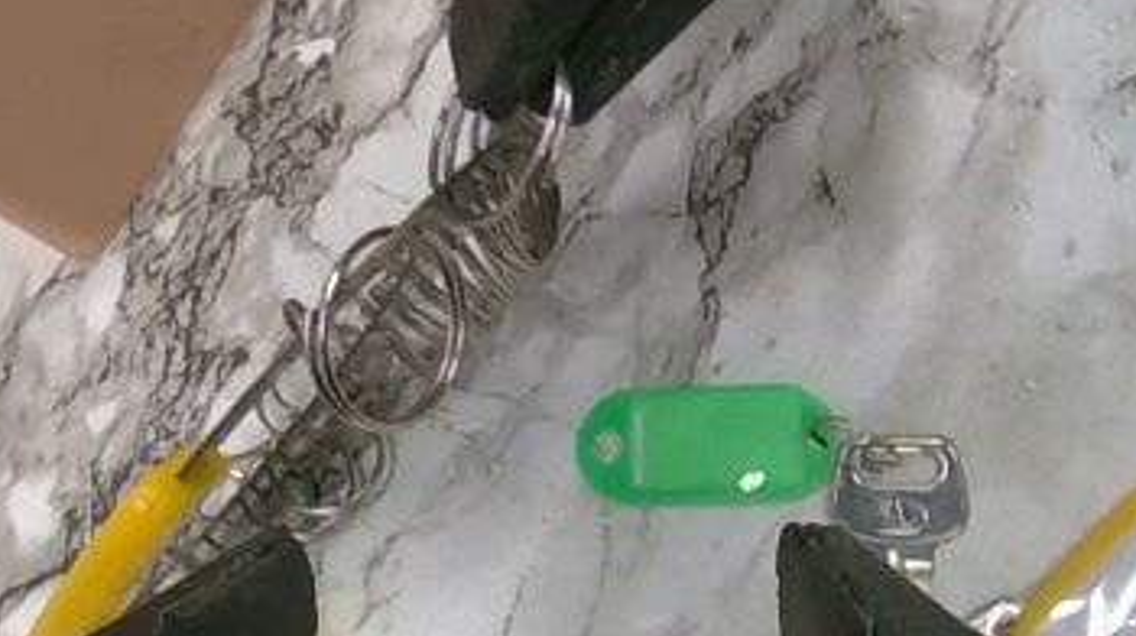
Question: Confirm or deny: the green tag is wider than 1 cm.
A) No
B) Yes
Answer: B

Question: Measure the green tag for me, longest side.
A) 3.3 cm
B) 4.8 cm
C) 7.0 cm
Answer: B

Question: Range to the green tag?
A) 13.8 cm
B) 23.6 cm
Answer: B

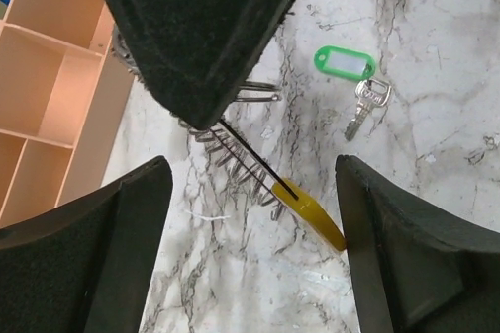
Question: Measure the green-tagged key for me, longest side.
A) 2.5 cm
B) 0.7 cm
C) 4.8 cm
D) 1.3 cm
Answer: C

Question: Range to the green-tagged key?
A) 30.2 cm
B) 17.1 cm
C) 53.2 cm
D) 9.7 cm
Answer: A

